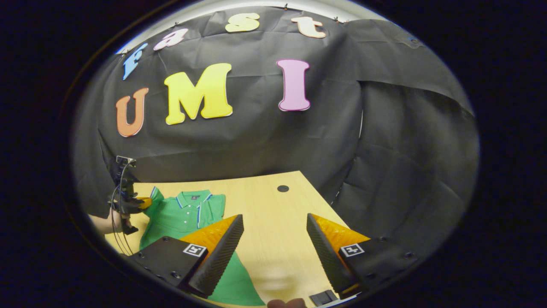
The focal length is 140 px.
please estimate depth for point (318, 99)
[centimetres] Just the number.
60

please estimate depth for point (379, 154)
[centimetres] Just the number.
59

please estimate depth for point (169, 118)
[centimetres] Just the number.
50

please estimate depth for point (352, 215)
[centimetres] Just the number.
79

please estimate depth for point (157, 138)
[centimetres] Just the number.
52

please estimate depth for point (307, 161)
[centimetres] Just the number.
74

